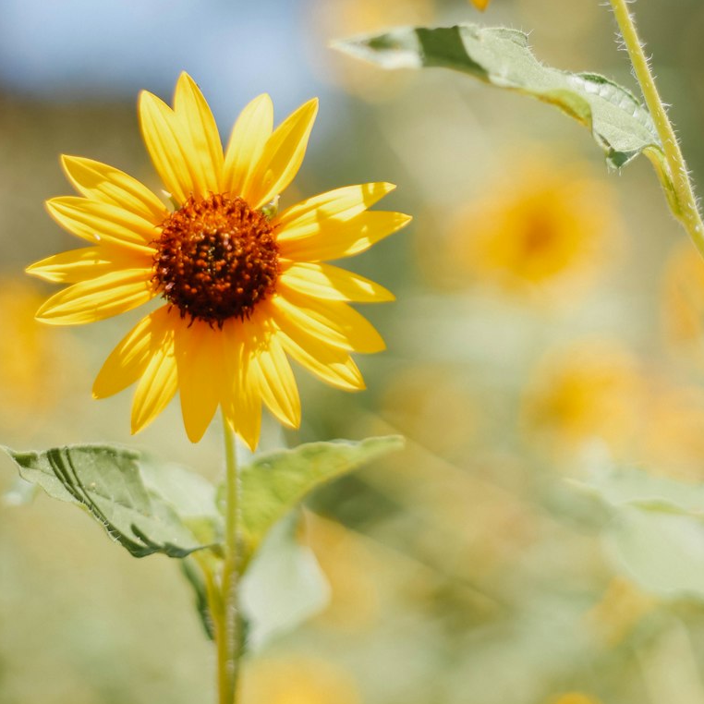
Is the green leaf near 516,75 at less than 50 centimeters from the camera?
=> yes
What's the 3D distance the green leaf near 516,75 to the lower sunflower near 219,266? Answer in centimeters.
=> 8.4
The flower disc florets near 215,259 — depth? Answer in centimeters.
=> 27.8
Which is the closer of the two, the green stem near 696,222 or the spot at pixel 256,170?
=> green stem near 696,222
